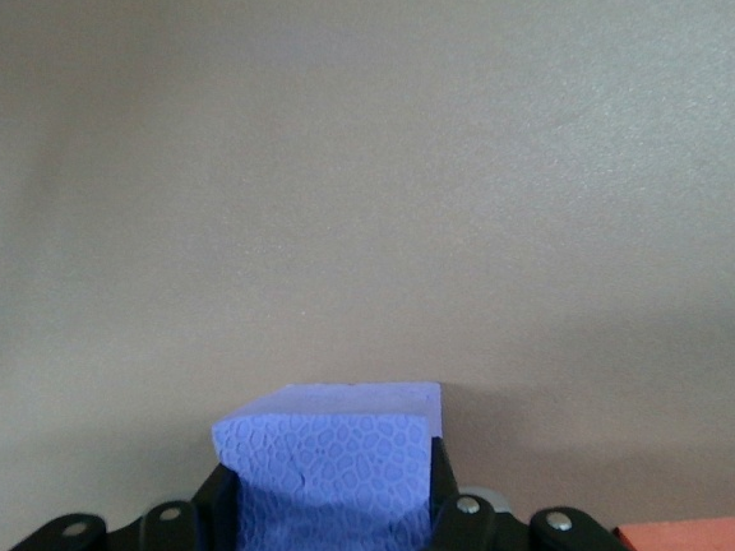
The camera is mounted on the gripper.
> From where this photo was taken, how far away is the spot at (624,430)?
~0.171 m
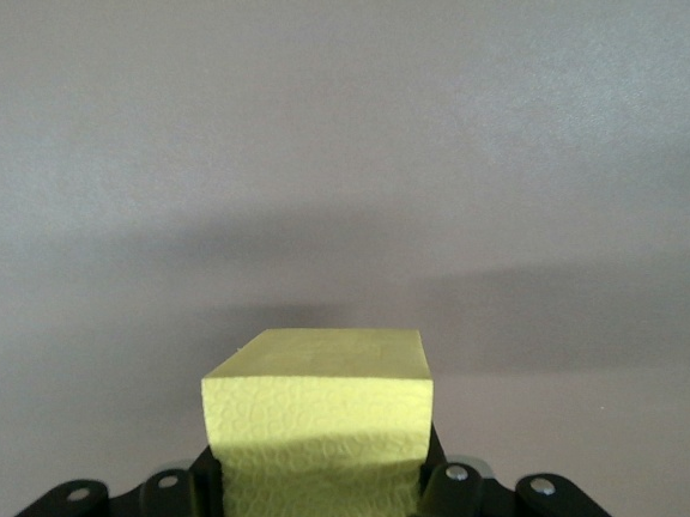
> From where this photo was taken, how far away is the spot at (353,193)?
~0.273 m
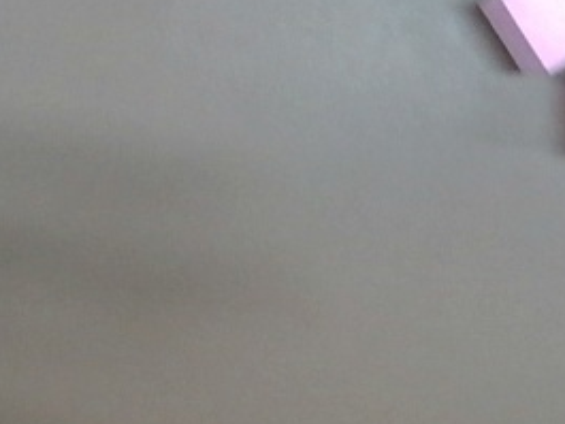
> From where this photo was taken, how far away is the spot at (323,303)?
~0.622 m
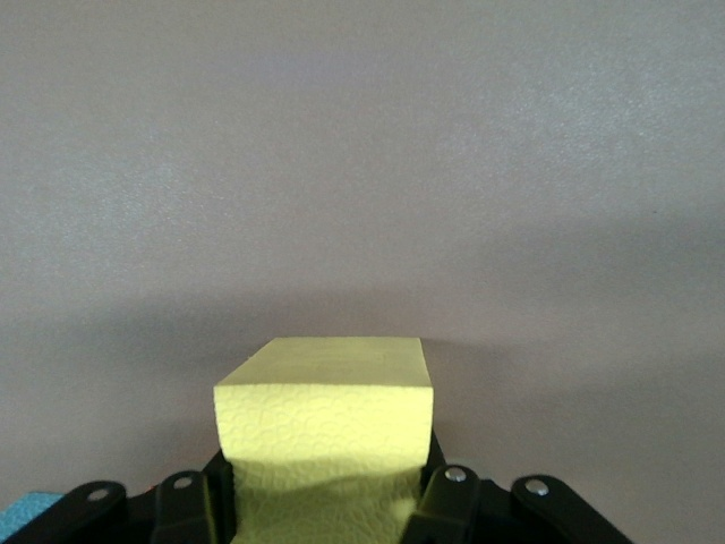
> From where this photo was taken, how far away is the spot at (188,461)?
~0.192 m
